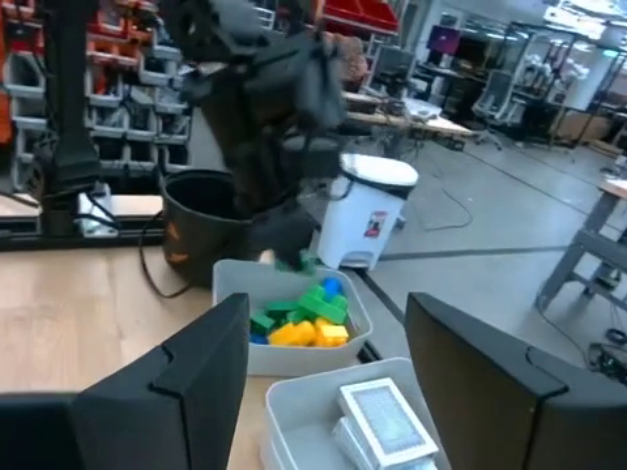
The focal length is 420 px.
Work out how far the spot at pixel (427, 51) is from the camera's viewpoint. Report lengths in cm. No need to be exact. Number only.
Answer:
569
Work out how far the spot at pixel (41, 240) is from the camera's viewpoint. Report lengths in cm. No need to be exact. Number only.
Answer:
60
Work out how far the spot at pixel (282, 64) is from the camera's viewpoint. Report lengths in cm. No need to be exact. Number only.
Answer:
34
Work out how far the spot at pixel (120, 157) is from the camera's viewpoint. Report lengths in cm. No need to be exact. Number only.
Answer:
218
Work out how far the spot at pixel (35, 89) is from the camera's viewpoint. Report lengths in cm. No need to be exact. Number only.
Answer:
182
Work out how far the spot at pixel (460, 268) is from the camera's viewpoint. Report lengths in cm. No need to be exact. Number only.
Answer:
288
